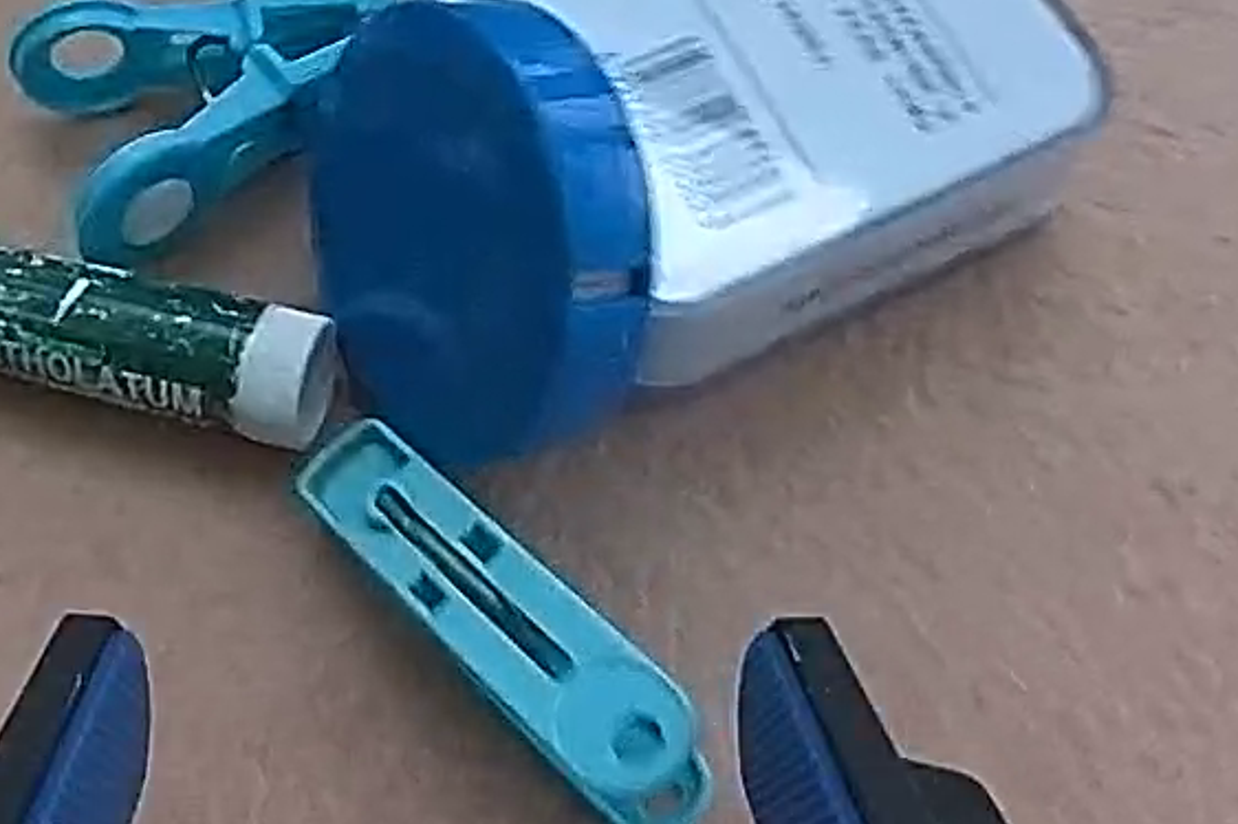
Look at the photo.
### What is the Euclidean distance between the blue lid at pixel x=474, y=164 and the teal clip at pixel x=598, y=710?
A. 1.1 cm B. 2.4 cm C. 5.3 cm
C

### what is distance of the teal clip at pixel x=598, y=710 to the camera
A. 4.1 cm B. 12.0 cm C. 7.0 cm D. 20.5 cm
B

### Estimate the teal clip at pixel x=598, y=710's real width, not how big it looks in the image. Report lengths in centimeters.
1.3 cm

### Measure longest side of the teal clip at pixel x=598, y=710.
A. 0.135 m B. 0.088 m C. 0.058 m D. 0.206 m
C

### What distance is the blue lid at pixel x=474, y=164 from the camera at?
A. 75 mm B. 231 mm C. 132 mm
C

